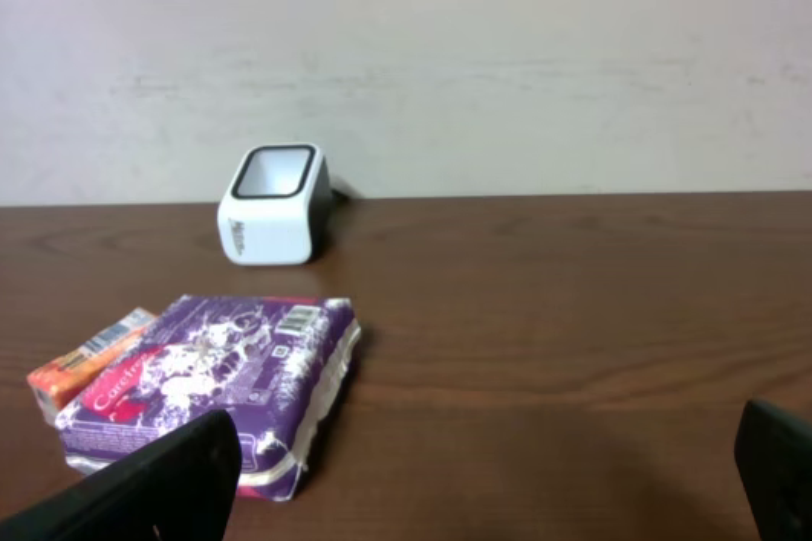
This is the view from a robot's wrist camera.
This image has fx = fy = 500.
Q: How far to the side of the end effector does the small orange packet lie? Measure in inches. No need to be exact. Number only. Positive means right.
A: -10
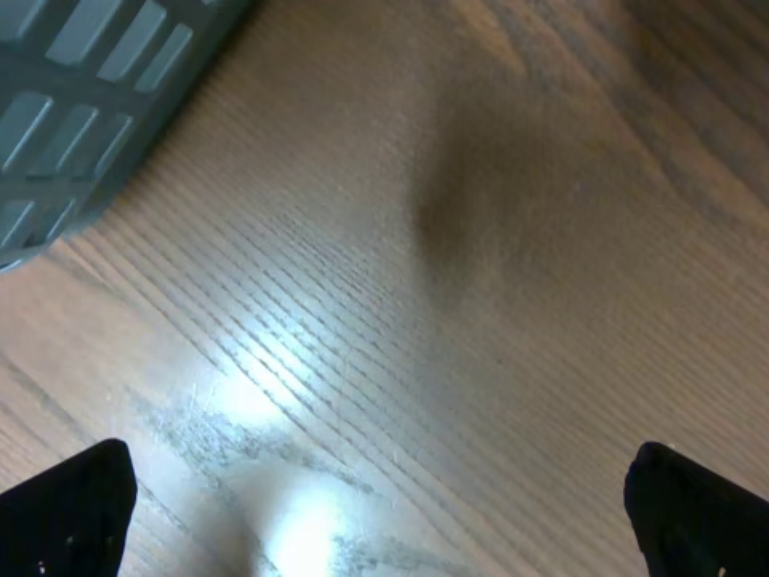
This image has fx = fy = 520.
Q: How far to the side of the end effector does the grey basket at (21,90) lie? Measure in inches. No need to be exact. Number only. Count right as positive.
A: -3
